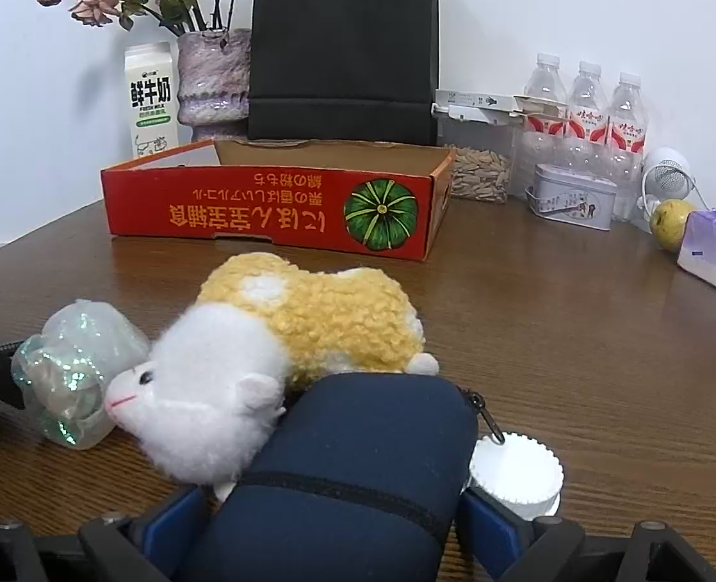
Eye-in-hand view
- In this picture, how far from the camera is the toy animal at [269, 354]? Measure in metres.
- Around 0.169 m.
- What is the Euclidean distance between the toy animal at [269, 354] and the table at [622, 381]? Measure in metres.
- Around 0.200 m.
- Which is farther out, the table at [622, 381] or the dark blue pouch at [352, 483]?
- The table.
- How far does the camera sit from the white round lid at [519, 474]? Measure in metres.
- Around 0.152 m.
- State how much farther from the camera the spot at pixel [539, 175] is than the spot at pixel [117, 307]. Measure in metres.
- Around 0.271 m.
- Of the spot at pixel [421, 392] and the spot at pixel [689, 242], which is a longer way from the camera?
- The spot at pixel [689, 242].
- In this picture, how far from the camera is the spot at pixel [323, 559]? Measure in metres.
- Around 0.094 m.
